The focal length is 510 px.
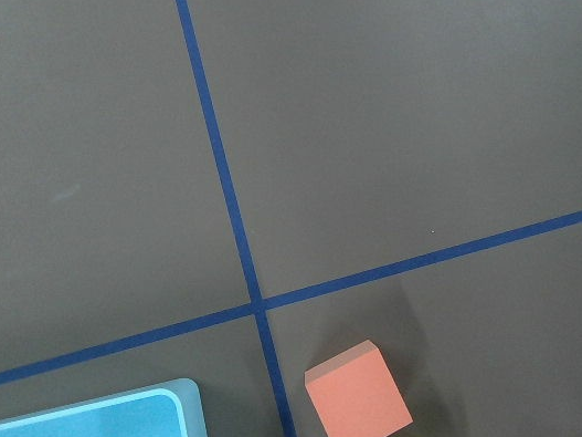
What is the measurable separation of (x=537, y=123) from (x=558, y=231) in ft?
0.341

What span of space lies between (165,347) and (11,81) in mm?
287

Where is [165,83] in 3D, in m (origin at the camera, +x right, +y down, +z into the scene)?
(-0.119, -0.127, 0.485)

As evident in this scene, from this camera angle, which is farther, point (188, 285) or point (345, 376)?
point (188, 285)

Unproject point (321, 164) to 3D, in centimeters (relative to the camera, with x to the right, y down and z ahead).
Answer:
(2.9, -5.0, 47.4)

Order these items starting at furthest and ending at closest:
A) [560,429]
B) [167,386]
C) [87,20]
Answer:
1. [87,20]
2. [560,429]
3. [167,386]

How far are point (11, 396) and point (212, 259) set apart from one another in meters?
0.205

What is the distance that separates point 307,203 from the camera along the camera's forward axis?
0.470 metres

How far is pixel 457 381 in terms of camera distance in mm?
449

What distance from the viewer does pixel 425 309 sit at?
45.7cm

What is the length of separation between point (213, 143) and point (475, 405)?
330mm

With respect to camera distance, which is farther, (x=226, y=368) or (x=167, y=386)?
(x=226, y=368)

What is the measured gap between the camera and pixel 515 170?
471mm

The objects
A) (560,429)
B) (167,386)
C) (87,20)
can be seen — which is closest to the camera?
(167,386)

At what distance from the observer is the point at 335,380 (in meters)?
0.391

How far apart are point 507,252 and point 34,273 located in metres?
0.425

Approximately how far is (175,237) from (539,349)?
34.0 centimetres

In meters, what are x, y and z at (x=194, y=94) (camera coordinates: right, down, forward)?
(-0.090, -0.117, 0.483)

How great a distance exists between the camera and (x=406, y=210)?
468mm

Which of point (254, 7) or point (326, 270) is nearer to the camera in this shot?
point (326, 270)

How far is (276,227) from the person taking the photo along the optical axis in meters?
0.468

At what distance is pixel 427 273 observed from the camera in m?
0.460

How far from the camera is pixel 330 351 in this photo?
0.454 m
